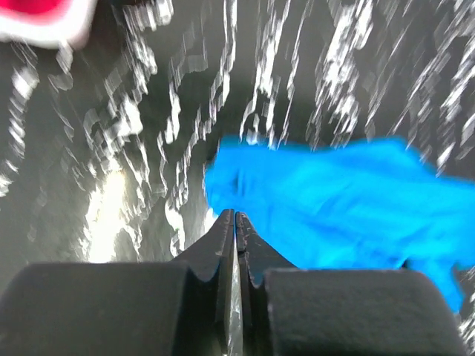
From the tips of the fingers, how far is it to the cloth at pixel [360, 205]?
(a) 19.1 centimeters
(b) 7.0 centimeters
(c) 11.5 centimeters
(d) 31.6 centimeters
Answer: d
